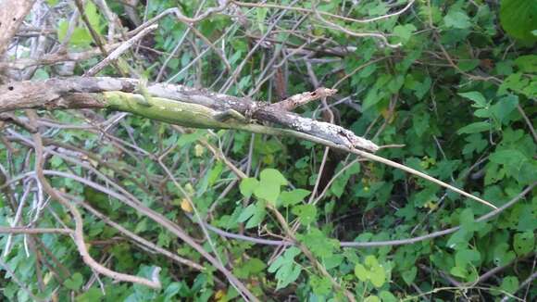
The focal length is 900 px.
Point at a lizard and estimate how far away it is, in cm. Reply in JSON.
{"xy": [244, 123], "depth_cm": 81.8}
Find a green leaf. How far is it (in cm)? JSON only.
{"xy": [286, 268], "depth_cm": 102.8}
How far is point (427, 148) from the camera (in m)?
1.32
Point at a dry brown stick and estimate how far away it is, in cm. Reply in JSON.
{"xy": [80, 222], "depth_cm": 106.9}
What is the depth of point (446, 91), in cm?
134.3
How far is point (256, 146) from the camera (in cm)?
135.6
